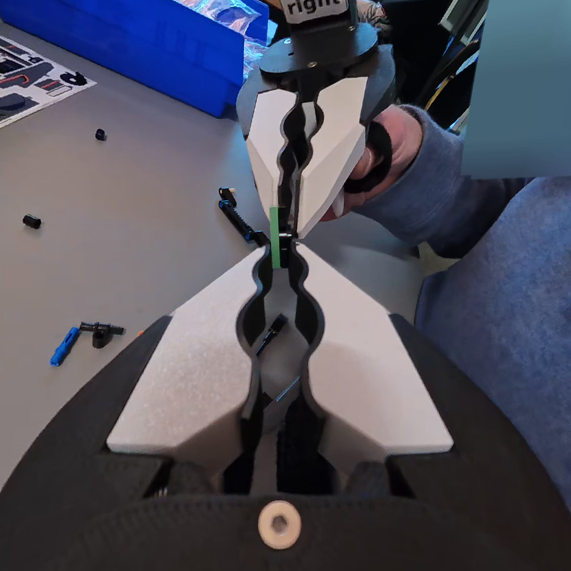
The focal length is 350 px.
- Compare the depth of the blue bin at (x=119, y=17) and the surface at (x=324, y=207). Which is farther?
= blue bin at (x=119, y=17)
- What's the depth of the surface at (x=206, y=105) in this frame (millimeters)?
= 440
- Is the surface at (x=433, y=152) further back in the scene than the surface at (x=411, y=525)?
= Yes.
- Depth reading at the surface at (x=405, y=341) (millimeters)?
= 87
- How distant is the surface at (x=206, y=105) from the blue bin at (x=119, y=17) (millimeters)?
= 121
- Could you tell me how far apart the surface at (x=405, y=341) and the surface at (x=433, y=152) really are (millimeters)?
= 240
